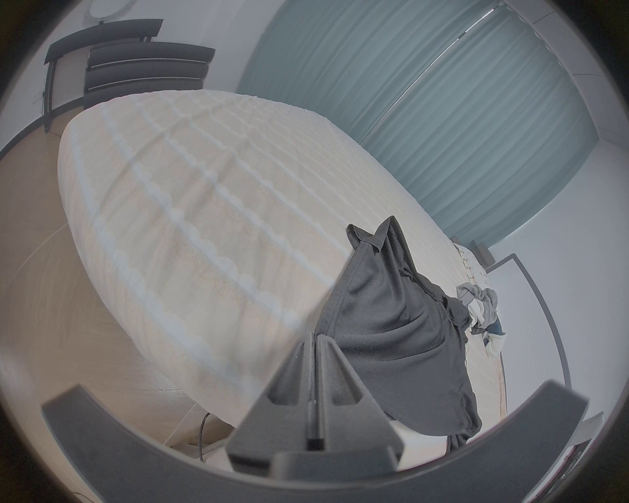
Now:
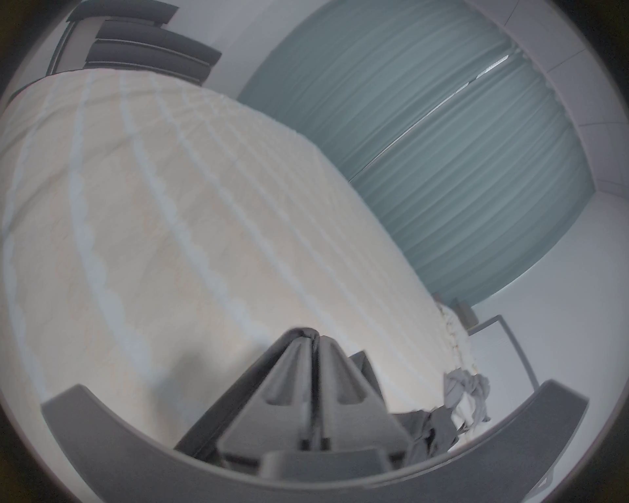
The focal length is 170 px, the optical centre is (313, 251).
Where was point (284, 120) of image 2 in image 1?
[289, 97]
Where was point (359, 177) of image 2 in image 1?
[369, 139]
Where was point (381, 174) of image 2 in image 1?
[388, 133]
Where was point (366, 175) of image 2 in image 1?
[375, 135]
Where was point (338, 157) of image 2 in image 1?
[347, 123]
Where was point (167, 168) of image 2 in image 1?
[276, 156]
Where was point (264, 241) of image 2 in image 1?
[330, 187]
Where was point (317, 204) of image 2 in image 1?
[345, 167]
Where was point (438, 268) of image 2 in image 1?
[453, 213]
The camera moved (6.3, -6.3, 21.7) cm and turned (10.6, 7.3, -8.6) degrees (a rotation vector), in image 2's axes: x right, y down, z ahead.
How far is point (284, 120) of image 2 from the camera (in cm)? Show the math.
In image 1: (289, 97)
Lens distortion: too large to triangulate
Estimated depth ≈ 138.6 cm
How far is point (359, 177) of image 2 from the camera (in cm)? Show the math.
In image 1: (369, 139)
Lens distortion: too large to triangulate
Estimated depth ≈ 133.0 cm
